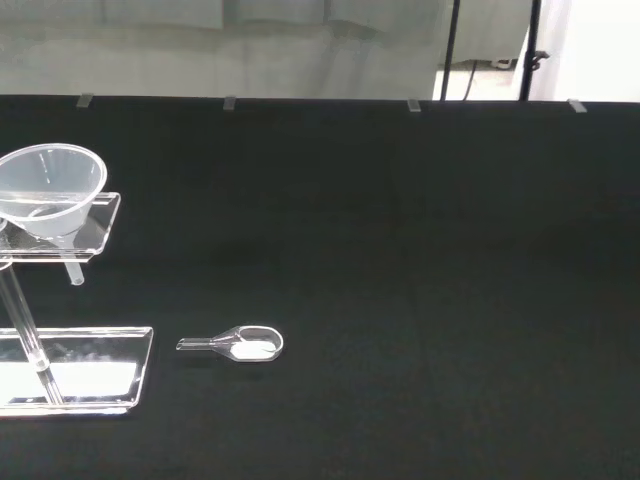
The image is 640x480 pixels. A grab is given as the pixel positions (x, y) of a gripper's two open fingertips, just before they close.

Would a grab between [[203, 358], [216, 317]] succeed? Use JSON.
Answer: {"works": false, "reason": "slips"}

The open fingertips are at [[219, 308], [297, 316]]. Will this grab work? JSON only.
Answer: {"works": false, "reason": "misses"}

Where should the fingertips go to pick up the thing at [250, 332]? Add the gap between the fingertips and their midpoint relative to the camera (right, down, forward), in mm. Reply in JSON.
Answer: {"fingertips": [[205, 342], [289, 347]], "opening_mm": 86, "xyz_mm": [-77, 107, 626]}

